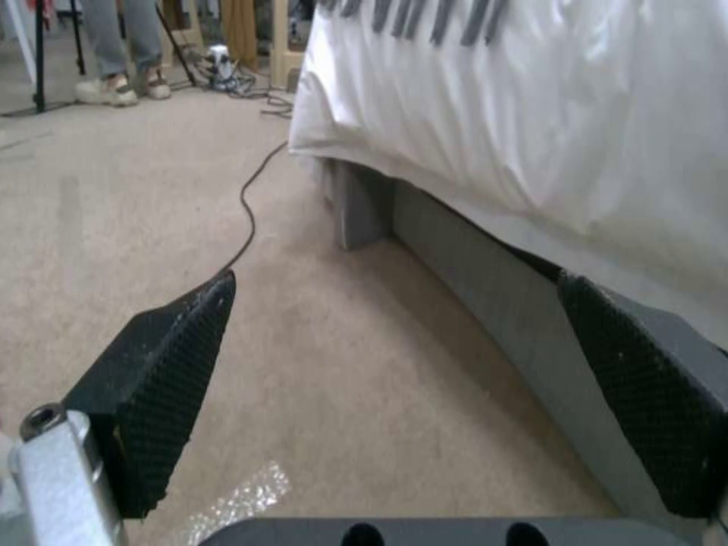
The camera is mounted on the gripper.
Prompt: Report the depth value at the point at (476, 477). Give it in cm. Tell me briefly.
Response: Around 50.3 cm.

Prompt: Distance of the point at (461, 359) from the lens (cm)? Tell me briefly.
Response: That's 64.9 cm.

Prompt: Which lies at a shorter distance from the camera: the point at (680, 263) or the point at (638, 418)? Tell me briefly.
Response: The point at (638, 418), I think.

